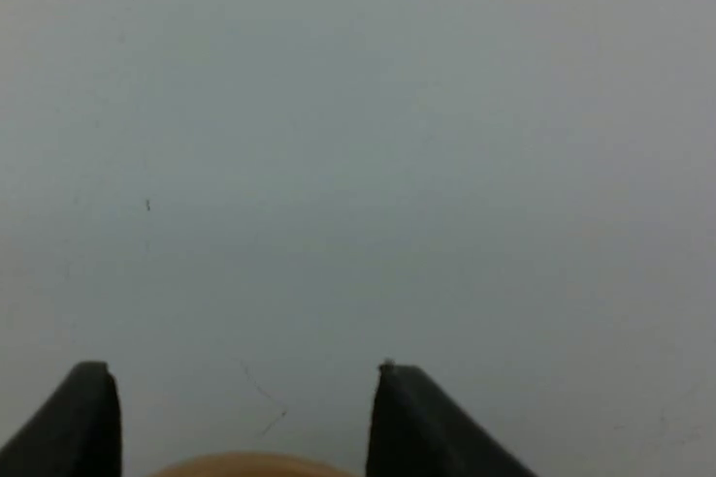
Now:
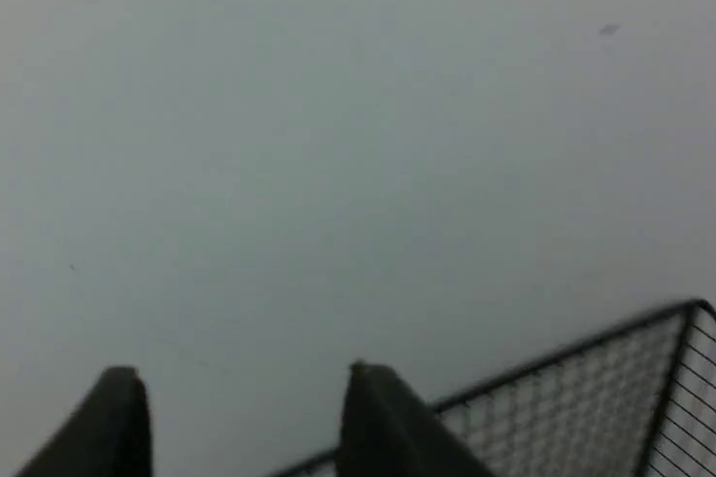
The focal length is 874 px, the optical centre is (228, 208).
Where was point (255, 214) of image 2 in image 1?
[393, 234]
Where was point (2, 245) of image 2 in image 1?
[80, 166]
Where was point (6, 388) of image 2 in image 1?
[17, 355]
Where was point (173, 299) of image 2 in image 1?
[256, 308]
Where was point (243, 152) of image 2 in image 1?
[411, 147]
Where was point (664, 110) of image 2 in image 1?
out of view
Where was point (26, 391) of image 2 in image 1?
[40, 367]
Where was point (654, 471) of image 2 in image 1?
out of view
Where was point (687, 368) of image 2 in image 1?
out of view
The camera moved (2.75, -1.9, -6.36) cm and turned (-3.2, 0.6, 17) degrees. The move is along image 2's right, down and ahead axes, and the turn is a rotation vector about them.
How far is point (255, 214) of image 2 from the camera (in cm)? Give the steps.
In image 1: (393, 234)
Lens distortion: small
With the camera's turn undone = (393, 234) rotated by (3.2, -0.6, -17) degrees = (377, 138)
Disparity in x = 377 - 255 = 122 px
Pixels from centre = 377 - 228 = 149 px
Depth = (focal length * move right - pixels from centre * move ahead) / disparity = (874 * 2.75 - 149 * (-6.36)) / 122 = (2403.5 - (-947.64)) / 122 = 3351.14 / 122 = 27.5 cm
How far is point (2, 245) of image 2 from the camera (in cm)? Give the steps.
In image 1: (80, 166)
Lens distortion: small
With the camera's turn undone = (80, 166) rotated by (3.2, -0.6, -17) degrees = (57, 164)
Disparity in y = 164 - 245 = -81 px
Pixels from centre = 164 - 208 = -44 px
Depth = (focal length * move down - pixels from centre * move ahead) / disparity = (874 * (-1.9) - (-44) * (-6.36)) / (-81) = (-1660.6 - 279.84) / (-81) = -1940.44 / (-81) = 24.0 cm
